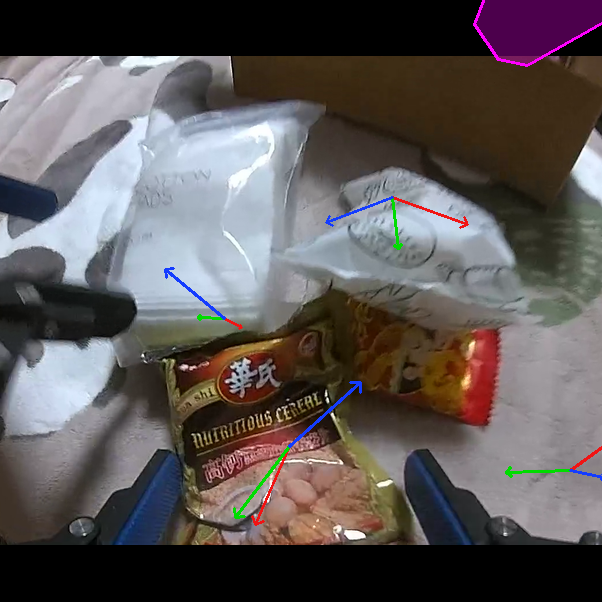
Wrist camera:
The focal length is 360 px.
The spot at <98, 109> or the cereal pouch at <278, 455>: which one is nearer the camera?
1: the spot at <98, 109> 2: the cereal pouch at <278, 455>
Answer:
2: the cereal pouch at <278, 455>
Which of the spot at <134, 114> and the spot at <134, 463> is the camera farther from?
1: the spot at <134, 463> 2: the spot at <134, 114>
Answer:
2: the spot at <134, 114>
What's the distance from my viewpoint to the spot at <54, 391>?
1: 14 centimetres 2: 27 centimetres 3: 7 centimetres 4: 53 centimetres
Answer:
1: 14 centimetres
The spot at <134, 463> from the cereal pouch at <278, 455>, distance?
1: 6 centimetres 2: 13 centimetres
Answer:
1: 6 centimetres
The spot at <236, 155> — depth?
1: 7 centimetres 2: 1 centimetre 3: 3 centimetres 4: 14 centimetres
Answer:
4: 14 centimetres
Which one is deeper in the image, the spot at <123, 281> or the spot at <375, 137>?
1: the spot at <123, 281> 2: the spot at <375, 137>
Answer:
2: the spot at <375, 137>
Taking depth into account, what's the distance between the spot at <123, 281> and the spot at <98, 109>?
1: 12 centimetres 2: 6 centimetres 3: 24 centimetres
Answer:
3: 24 centimetres
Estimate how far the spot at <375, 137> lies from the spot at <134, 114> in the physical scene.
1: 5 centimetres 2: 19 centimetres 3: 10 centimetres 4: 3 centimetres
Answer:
2: 19 centimetres
